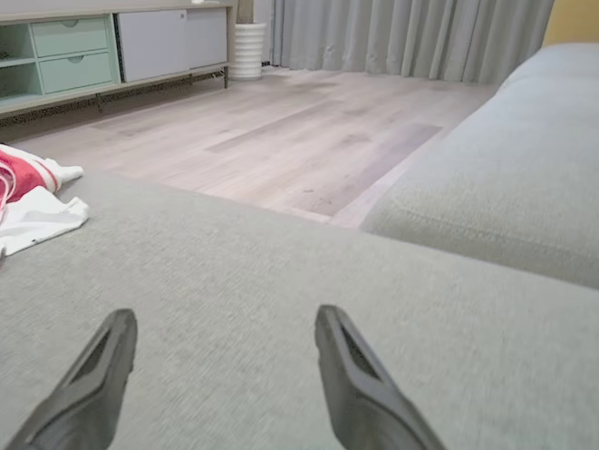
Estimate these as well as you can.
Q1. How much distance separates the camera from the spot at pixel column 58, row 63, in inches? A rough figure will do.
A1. 78 in

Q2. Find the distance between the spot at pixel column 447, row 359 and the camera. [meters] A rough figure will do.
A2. 0.24 m

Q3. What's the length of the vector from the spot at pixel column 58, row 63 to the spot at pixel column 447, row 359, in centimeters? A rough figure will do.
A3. 224 cm

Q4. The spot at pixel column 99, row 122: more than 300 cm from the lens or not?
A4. no

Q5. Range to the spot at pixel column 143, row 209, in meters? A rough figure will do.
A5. 0.41 m

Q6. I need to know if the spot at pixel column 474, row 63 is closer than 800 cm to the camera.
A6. yes

